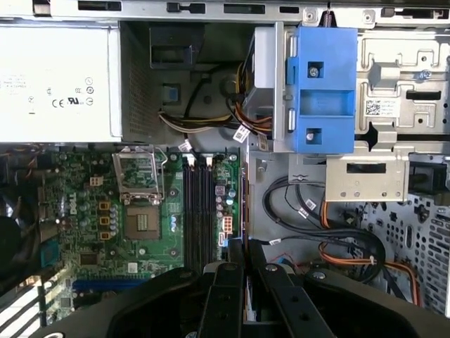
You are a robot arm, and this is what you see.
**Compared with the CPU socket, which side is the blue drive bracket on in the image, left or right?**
Right.

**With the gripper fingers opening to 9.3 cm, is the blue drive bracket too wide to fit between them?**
Nope.

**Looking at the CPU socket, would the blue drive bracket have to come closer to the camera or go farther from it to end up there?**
Farther.

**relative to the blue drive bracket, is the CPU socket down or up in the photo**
Down.

